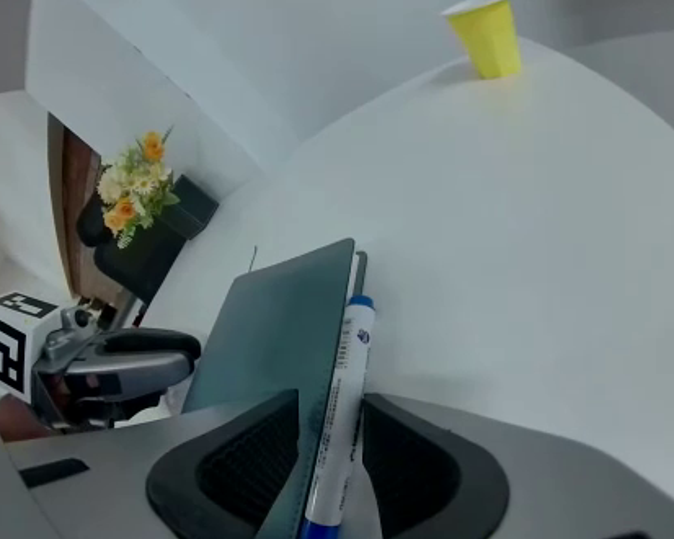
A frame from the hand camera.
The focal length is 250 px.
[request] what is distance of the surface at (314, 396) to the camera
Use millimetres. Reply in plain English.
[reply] The camera is 114mm from the surface at (314, 396).
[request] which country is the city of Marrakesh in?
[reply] Marrakesh is in Morocco.
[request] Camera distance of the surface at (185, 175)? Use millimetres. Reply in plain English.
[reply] Around 518mm.
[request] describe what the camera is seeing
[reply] A gripper's jaws are around a marker next to a flat, dark cover on a white table, with a cup and a bunch of flowers further back.
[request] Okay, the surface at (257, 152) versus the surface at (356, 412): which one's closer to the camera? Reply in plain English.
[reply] The surface at (356, 412) is in front.
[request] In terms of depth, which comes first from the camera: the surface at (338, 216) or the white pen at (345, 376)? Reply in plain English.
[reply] The white pen at (345, 376) sits closer.
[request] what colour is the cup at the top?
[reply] Yellow
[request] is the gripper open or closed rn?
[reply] Partly open
